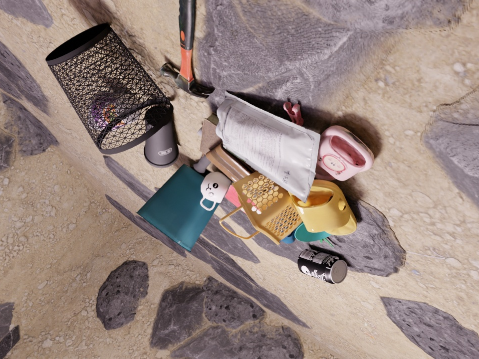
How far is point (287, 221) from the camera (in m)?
1.245
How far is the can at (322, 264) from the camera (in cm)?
137.5
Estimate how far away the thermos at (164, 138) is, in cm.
132.8
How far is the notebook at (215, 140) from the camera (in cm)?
112.7
